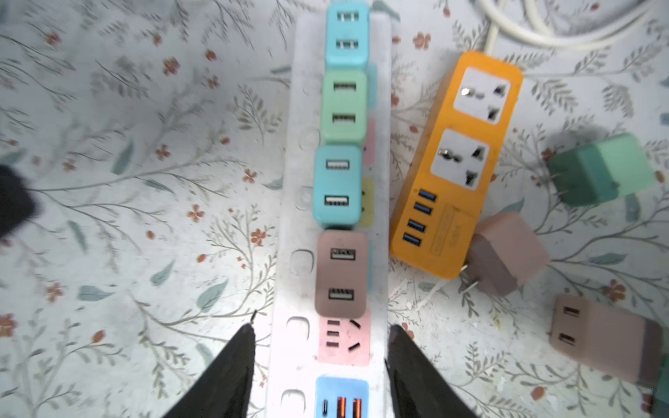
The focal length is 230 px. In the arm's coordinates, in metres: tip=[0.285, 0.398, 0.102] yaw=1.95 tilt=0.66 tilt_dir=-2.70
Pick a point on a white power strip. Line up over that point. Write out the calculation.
White power strip: pixel (297, 289)
Where the gripper would land: (326, 324)
Error right in the image ~ -0.021 m
Error up in the image ~ 0.009 m
Image right, in the arm's axes = (cos(yaw), sin(yaw)) = (cos(1.95), sin(1.95)) = (-0.370, 0.929)
Image up, in the arm's axes = (-sin(yaw), cos(yaw)) = (-0.929, -0.370)
Move = error right * image right + error up * image up = -0.021 * (-0.370, 0.929) + 0.009 * (-0.929, -0.370) = (-0.001, -0.023) m
New position = tip + move = (0.285, 0.398) + (-0.001, -0.023) = (0.284, 0.375) m
Length of the move = sqrt((-0.001)**2 + (-0.023)**2) = 0.023 m
Lined up before moving (within 0.02 m)? 0.023 >= 0.02, so no
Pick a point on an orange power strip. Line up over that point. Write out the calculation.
Orange power strip: pixel (455, 163)
Where the gripper would land: (326, 324)
Error right in the image ~ 0.091 m
Error up in the image ~ 0.092 m
Image right, in the arm's axes = (cos(yaw), sin(yaw)) = (cos(1.95), sin(1.95)) = (-0.370, 0.929)
Image up, in the arm's axes = (-sin(yaw), cos(yaw)) = (-0.929, -0.370)
Move = error right * image right + error up * image up = 0.091 * (-0.370, 0.929) + 0.092 * (-0.929, -0.370) = (-0.119, 0.050) m
New position = tip + move = (0.285, 0.398) + (-0.119, 0.050) = (0.166, 0.448) m
Length of the move = sqrt((-0.119)**2 + 0.050**2) = 0.129 m
Lined up before moving (within 0.02 m)? 0.129 >= 0.02, so no
